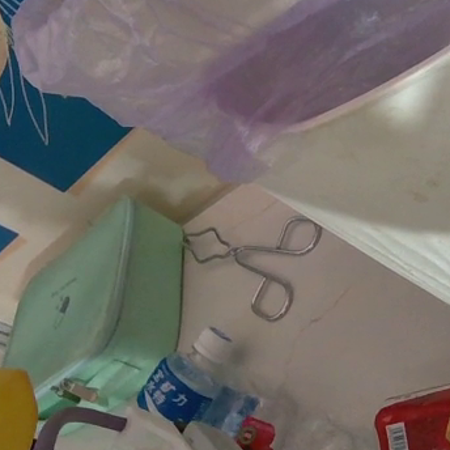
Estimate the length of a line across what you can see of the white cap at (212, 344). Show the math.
Actual size ≈ 3.2 cm
Edge pixels: (200, 336), (229, 355)
Apparent size = √((229 − 200)² + (355 − 336)²) = 35 px
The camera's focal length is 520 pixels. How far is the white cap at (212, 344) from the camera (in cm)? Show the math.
Depth = focal length × actual size ÷ apparent size = 520 × 3.2 ÷ 35 = 47.5 cm
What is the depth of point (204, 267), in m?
0.59
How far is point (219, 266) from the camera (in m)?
0.57
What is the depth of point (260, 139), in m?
0.13
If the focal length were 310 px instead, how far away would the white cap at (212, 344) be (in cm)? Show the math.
Depth = focal length × actual size ÷ apparent size = 310 × 3.2 ÷ 35 = 28.3 cm
